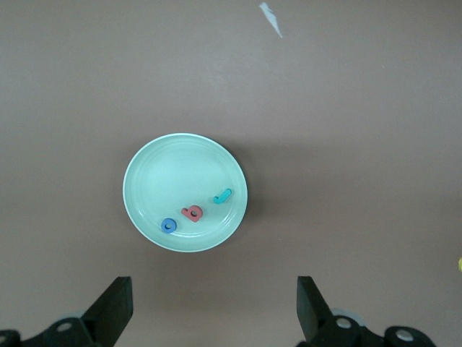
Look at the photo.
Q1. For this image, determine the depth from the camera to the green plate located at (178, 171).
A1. 45.6 centimetres from the camera.

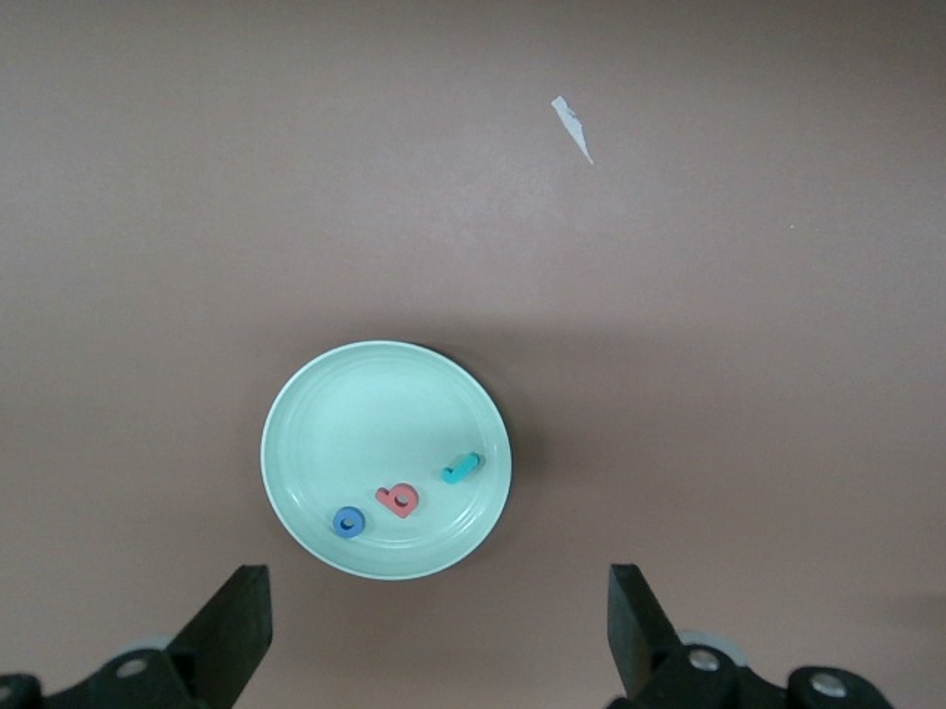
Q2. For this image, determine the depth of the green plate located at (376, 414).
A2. 46.4 centimetres from the camera.

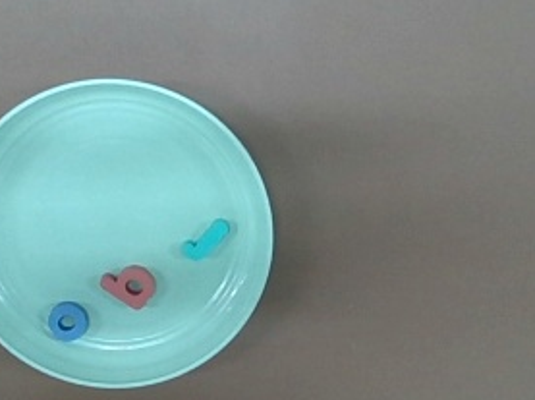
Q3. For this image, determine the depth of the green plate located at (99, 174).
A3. 47.2 centimetres from the camera.

